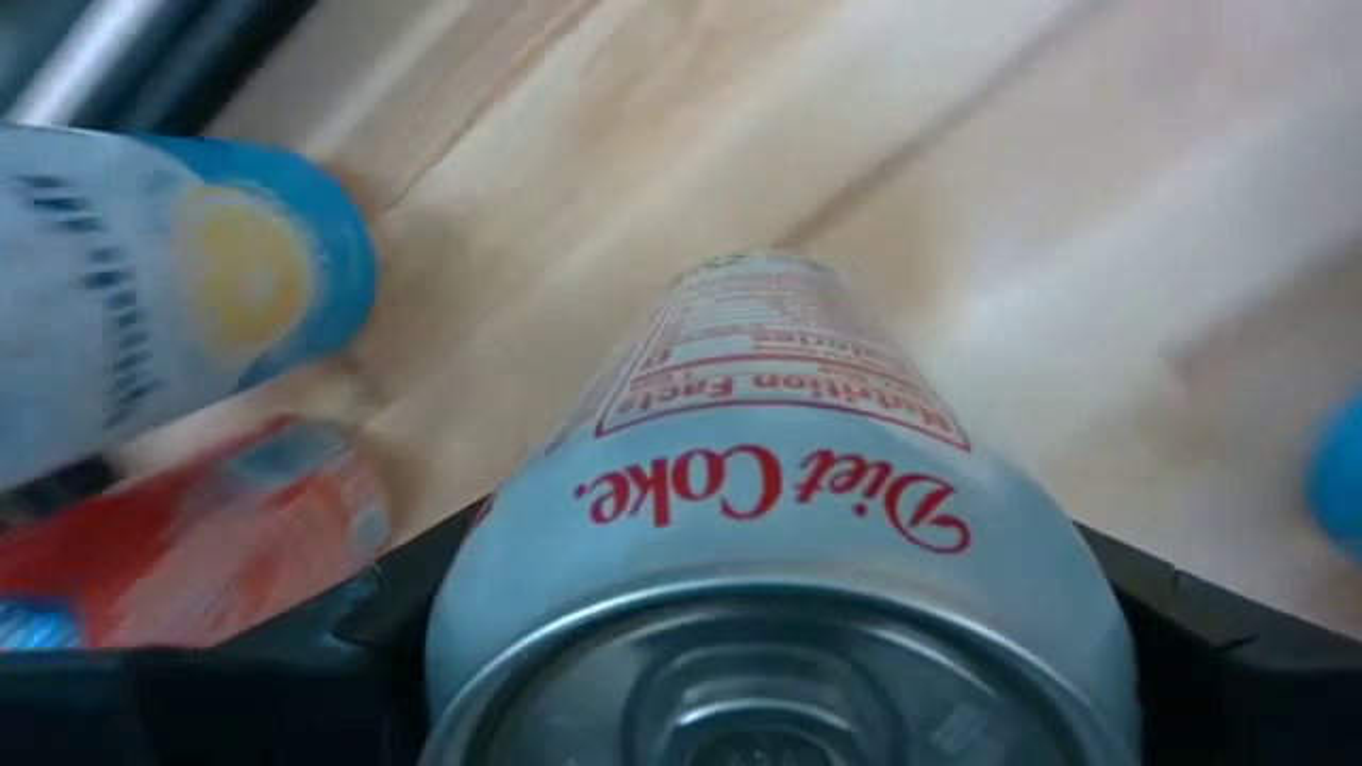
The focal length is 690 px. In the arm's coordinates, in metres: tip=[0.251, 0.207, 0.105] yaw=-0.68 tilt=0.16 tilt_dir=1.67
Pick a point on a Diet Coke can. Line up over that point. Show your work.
Diet Coke can: at (777, 533)
Spot straight below the gripper: (750, 510)
Error right in the image ≈ 0.003 m
Error up in the image ≈ 0.020 m, ignoring height (the point only appears below the landing spot because of the viewpoint)
Image right, in the arm's axes = (cos(yaw), sin(yaw)) = (cos(-0.68), sin(-0.68)) = (0.778, -0.629)
Image up, in the arm's axes = (-sin(yaw), cos(yaw)) = (0.629, 0.778)
Move = error right × image right + error up × image up = 0.003 × (0.778, -0.629) + 0.020 × (0.629, 0.778) = (0.015, 0.014) m
Goal = tip + move = (0.251, 0.207) + (0.015, 0.014) = (0.266, 0.221) m
Length of the move = √(0.015² + 0.014²) = 0.021 m
Lined up before the move (within 0.02 m)? 0.021 ≥ 0.02, so no
